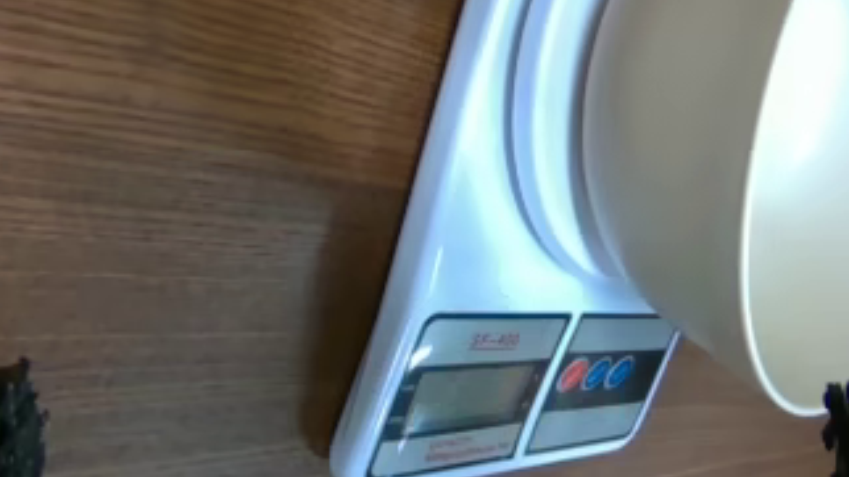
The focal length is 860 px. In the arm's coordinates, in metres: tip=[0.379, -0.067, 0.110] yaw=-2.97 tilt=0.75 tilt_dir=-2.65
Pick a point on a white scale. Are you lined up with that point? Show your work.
White scale: pixel (504, 383)
Going straight down, the gripper lands at: (75, 168)
Offset right in the picture ≈ 0.119 m
Offset up in the picture ≈ -0.091 m
Picture right, in the arm's axes = (cos(yaw), sin(yaw)) = (cos(-2.97), sin(-2.97)) = (-0.985, -0.171)
Picture up, in the arm's axes = (-sin(yaw), cos(yaw)) = (0.171, -0.985)
Move = offset right * picture right + offset up * picture up = 0.119 * (-0.985, -0.171) + (-0.091) * (0.171, -0.985) = (-0.133, 0.069) m
Goal = tip + move = (0.379, -0.067) + (-0.133, 0.069) = (0.246, 0.002) m
Length of the move = sqrt((-0.133)^2 + 0.069^2) = 0.150 m
Lined up (within 0.02 m)? 0.150 >= 0.02, so no
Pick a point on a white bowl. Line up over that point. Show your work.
White bowl: pixel (781, 206)
Going straight down, the gripper lands at: (75, 168)
Offset right in the picture ≈ 0.223 m
Offset up in the picture ≈ -0.045 m
Picture right, in the arm's axes = (cos(yaw), sin(yaw)) = (cos(-2.97), sin(-2.97)) = (-0.985, -0.171)
Picture up, in the arm's axes = (-sin(yaw), cos(yaw)) = (0.171, -0.985)
Move = offset right * picture right + offset up * picture up = 0.223 * (-0.985, -0.171) + (-0.045) * (0.171, -0.985) = (-0.227, 0.006) m
Goal = tip + move = (0.379, -0.067) + (-0.227, 0.006) = (0.152, -0.061) m
Length of the move = sqrt((-0.227)^2 + 0.006^2) = 0.227 m
Lined up before the move (within 0.02 m)? 0.227 >= 0.02, so no
